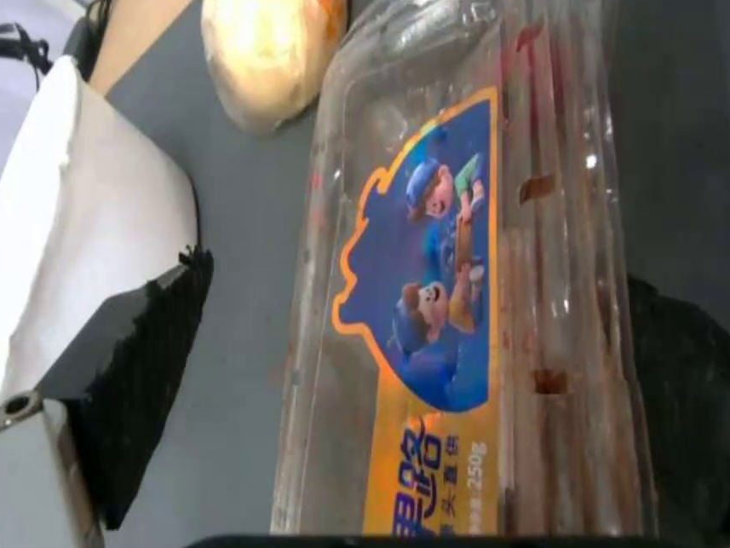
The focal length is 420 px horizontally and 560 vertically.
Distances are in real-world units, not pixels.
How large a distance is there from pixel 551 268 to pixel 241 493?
17.2 cm

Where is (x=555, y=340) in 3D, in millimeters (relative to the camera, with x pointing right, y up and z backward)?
(45, -12, -100)

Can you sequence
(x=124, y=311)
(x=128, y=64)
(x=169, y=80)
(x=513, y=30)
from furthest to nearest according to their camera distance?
(x=128, y=64) > (x=169, y=80) > (x=513, y=30) > (x=124, y=311)

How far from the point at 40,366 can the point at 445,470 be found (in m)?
0.20

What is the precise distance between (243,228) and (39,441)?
19.4cm

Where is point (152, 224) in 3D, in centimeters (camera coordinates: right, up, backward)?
(-13.1, 2.3, -24.8)

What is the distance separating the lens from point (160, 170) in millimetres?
276

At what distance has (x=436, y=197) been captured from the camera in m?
0.12

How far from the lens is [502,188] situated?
0.11 meters

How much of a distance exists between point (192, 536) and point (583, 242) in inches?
8.73

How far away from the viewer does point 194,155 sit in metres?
0.32

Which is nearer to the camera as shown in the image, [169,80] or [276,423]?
[276,423]

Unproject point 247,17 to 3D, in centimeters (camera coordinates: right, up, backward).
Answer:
(-5.9, 9.6, -20.1)

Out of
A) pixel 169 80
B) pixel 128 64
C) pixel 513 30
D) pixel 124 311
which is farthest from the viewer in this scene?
pixel 128 64

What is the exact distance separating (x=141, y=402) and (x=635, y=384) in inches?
4.35

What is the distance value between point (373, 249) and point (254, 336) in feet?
0.39

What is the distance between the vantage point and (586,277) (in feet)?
0.33

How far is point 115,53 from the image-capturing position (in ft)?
1.81

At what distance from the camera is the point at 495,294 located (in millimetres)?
105

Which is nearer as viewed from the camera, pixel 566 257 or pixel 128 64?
pixel 566 257

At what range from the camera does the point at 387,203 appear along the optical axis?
13.4cm

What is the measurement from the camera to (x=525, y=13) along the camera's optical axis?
0.12m

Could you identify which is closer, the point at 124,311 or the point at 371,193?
the point at 124,311
